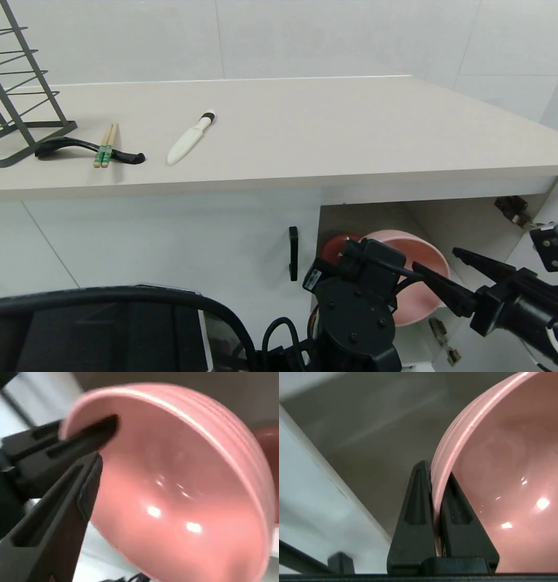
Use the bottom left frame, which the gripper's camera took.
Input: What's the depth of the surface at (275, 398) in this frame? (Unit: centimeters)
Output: Looks like 43.7 centimeters.
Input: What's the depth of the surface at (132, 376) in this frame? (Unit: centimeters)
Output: Looks like 63.8 centimeters.
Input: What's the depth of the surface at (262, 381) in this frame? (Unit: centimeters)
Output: Looks like 46.5 centimeters.
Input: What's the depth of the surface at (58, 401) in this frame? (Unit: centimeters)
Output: Looks like 22.3 centimeters.
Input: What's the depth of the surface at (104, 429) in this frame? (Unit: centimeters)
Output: Looks like 18.5 centimeters.
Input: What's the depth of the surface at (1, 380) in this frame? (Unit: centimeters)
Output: Looks like 21.2 centimeters.
